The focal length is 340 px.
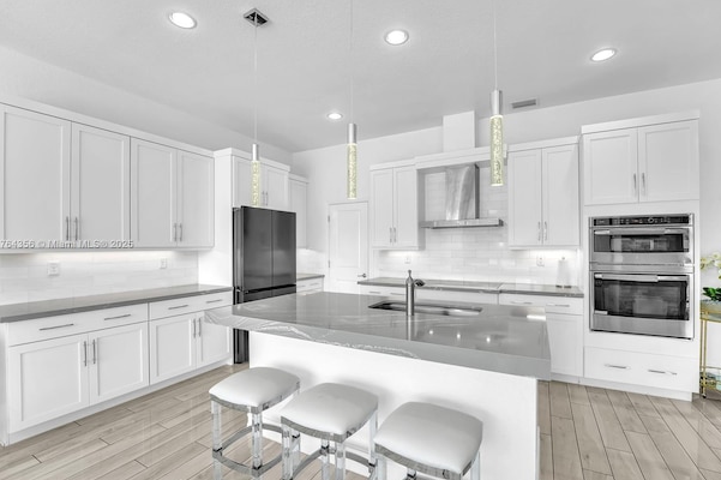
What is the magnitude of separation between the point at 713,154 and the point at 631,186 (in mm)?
950

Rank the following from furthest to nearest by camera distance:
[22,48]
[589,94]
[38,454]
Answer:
1. [589,94]
2. [22,48]
3. [38,454]

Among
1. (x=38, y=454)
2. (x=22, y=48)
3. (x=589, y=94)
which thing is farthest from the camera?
(x=589, y=94)

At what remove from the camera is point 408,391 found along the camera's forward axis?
190 centimetres

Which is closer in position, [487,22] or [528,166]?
[487,22]

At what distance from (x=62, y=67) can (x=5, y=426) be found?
2918mm

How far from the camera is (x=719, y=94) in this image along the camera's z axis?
3323 millimetres

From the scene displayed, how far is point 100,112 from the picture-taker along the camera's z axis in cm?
339

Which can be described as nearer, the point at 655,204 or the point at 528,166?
the point at 655,204

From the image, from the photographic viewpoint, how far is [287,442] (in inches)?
67.4

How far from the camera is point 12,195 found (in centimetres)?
258

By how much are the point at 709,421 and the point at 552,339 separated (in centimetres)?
120

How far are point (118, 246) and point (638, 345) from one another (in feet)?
16.0

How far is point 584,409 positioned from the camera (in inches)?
112

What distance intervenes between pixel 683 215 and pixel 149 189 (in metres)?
4.99

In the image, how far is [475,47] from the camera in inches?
110

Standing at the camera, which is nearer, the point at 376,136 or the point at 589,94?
the point at 589,94

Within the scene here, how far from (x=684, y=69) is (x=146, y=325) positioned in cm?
545

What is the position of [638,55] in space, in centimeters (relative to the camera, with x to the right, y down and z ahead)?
(236, -156, 292)

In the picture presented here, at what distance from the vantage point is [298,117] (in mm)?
4276

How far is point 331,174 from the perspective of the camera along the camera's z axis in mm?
5544

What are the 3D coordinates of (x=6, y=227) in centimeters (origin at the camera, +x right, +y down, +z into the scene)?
(-259, -9, 255)

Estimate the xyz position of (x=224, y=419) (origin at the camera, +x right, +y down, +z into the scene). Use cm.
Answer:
(-108, 143, 275)
